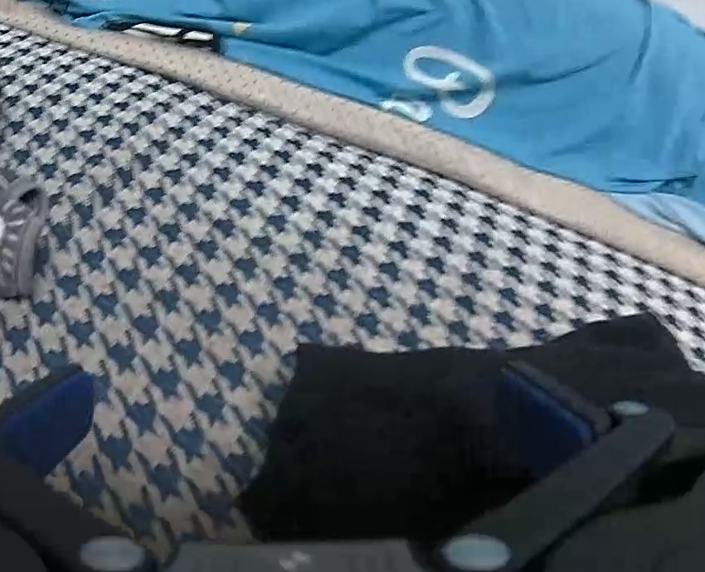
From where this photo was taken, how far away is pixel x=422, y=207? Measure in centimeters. Pixel x=422, y=207 lies at roughly 41.5 cm from the camera.
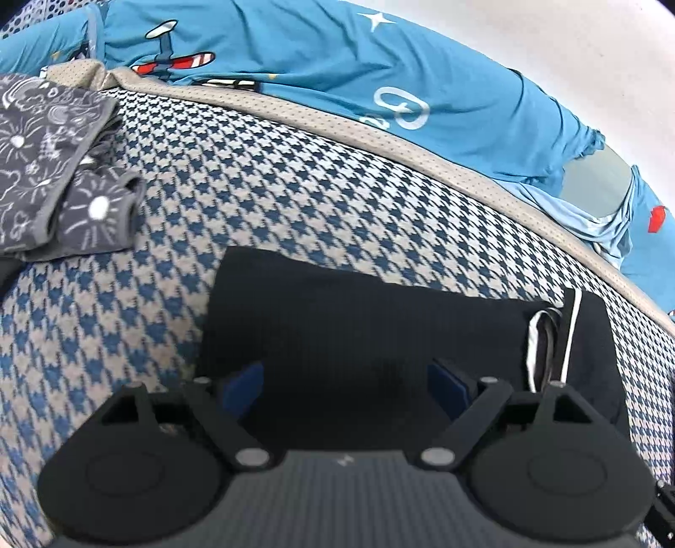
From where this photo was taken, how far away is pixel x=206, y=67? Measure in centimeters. Pixel x=206, y=67 lies at roughly 33.7 cm from the camera.
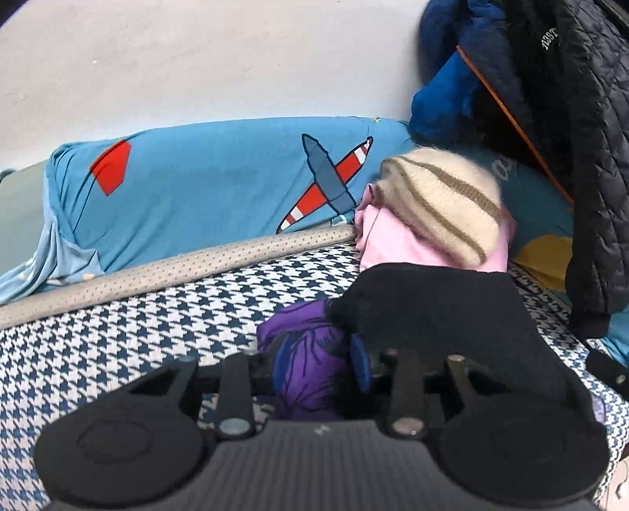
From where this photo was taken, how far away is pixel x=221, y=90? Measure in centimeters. Pixel x=221, y=90 lies at roughly 36.5 cm from the camera.
